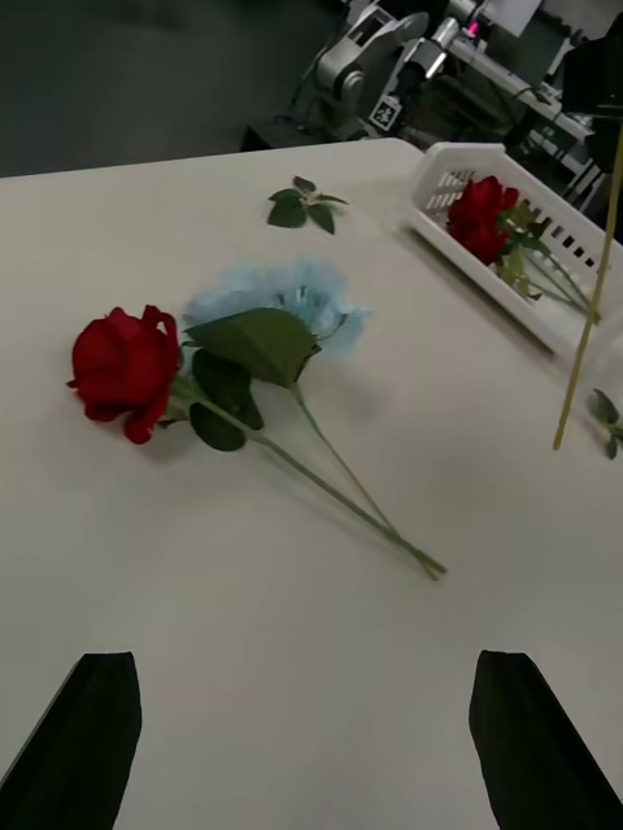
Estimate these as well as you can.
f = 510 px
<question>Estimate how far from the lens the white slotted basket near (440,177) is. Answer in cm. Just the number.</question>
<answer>78.1</answer>
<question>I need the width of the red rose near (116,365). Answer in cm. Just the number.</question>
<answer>6.3</answer>
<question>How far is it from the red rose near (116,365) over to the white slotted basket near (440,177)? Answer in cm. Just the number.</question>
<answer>65.5</answer>
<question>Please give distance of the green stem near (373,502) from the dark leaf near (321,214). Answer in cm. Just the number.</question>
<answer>44.3</answer>
